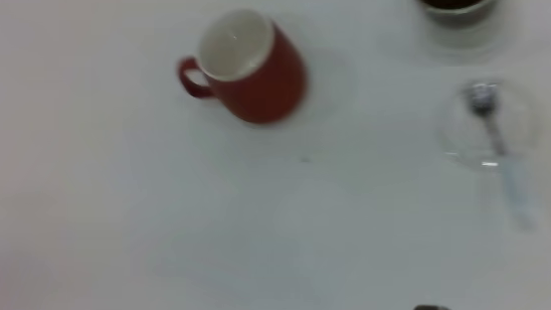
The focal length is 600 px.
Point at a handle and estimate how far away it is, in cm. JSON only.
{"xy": [188, 64], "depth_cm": 61.3}
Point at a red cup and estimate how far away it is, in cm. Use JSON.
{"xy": [250, 64], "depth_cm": 53.7}
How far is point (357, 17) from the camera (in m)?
0.625
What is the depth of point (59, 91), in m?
0.736
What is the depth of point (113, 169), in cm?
66.4
